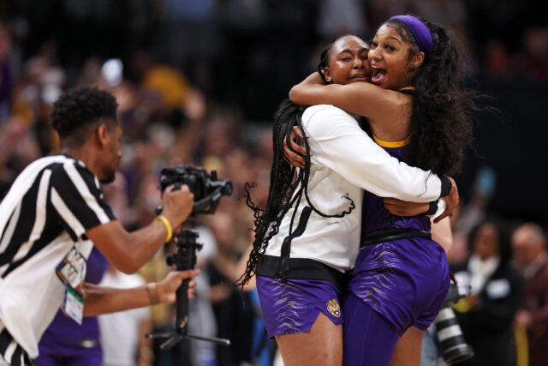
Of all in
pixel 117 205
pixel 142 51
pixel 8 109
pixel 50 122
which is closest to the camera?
pixel 50 122

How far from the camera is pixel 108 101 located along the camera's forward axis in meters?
10.9

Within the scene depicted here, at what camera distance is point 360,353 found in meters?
8.65

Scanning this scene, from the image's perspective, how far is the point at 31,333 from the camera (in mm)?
9961

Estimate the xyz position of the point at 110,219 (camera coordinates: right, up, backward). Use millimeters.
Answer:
(-791, -174, -10187)

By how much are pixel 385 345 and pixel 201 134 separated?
51.7ft

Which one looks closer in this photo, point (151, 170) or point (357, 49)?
point (357, 49)

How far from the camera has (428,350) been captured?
11.7 metres

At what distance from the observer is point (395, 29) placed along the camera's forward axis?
8922 millimetres

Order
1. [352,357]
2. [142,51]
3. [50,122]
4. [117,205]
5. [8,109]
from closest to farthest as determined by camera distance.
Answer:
[352,357] < [50,122] < [117,205] < [8,109] < [142,51]

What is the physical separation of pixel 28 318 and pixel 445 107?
2.35 m

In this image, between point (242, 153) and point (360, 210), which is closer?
point (360, 210)

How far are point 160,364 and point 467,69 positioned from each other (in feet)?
27.1

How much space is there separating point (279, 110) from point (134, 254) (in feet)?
4.50

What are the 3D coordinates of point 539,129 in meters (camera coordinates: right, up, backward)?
(3.17, 0.65, -25.12)

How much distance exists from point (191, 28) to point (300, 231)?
1722 centimetres

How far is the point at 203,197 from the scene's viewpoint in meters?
10.8

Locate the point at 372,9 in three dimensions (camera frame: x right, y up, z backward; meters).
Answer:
(1.34, 2.37, -28.77)

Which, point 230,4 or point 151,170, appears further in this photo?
point 230,4

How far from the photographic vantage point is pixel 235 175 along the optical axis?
74.7 ft

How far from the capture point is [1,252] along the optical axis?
9992 mm

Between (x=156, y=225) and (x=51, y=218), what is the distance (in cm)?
65

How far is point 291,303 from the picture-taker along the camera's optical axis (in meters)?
8.68
